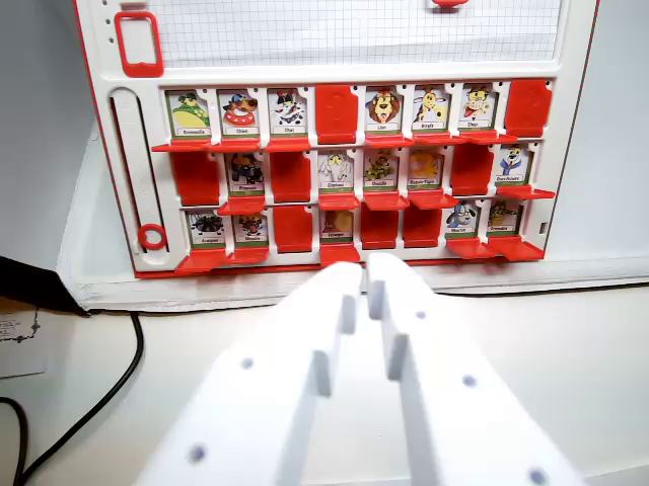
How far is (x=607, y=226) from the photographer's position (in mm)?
307

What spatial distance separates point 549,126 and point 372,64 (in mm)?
127

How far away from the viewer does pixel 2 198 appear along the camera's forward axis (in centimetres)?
22.0

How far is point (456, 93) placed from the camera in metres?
0.228

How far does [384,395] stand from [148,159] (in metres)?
0.231

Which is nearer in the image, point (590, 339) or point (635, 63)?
point (590, 339)

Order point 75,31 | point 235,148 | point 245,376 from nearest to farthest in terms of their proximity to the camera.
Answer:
point 245,376, point 235,148, point 75,31

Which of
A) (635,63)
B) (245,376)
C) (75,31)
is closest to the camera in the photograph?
(245,376)

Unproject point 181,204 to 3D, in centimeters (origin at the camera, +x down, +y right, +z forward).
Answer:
(-1.8, -10.0, 24.3)

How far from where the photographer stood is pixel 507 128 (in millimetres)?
237

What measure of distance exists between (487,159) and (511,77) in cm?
5.2

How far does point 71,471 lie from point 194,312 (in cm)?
11.9

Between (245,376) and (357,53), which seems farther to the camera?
(357,53)

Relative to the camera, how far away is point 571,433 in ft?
0.771

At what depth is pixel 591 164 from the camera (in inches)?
13.05

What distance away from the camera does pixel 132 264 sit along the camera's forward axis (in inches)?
10.06

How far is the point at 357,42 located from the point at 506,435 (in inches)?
8.61

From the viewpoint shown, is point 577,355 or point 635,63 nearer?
point 577,355

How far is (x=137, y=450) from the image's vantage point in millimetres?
224

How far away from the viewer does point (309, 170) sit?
23.9 centimetres

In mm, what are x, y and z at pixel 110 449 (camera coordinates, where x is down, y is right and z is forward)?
(141, -138, 224)

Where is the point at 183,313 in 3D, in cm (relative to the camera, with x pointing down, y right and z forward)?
(6.4, -10.9, 26.9)

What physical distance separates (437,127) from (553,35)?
0.281 feet
